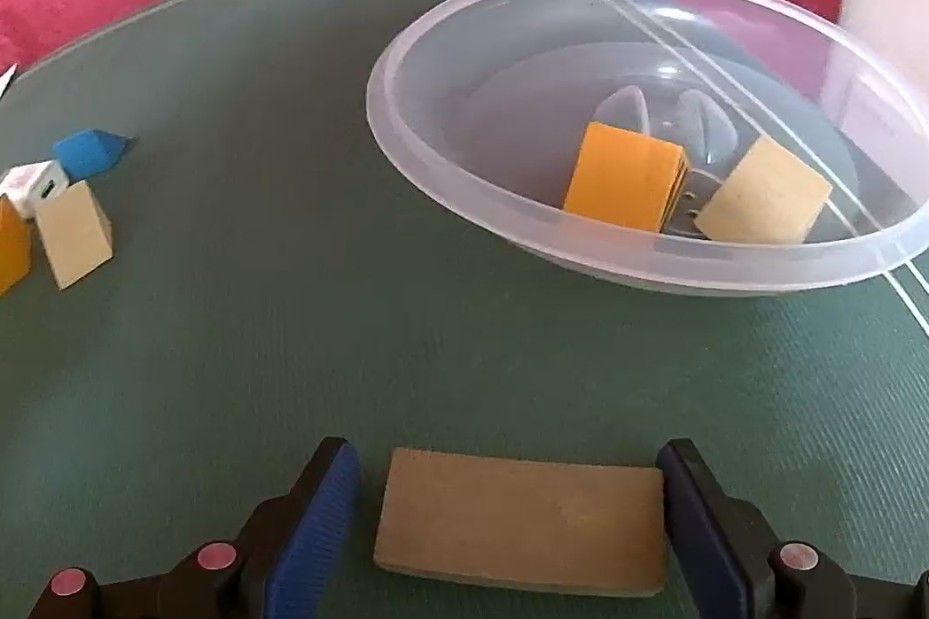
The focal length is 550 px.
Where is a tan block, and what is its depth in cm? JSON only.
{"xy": [75, 233], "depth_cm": 17.8}
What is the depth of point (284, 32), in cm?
31.3
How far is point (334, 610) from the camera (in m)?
0.106
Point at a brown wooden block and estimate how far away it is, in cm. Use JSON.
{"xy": [578, 529], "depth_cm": 10.2}
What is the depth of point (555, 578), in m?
0.096
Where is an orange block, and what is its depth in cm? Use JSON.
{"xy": [627, 181], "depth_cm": 15.6}
